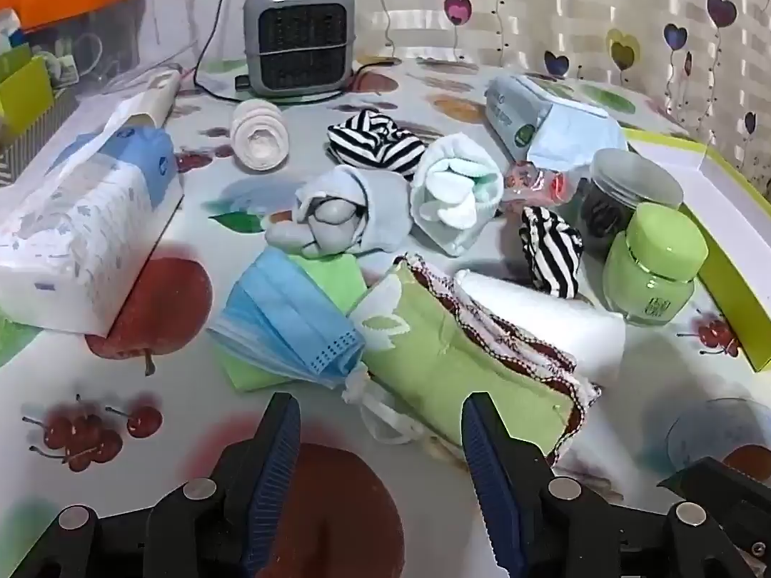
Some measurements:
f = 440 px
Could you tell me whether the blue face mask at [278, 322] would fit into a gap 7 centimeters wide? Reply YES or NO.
YES.
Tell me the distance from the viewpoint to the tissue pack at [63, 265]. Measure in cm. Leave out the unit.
17.5
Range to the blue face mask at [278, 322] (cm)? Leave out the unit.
17.9
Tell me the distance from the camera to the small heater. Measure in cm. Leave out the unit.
38.7
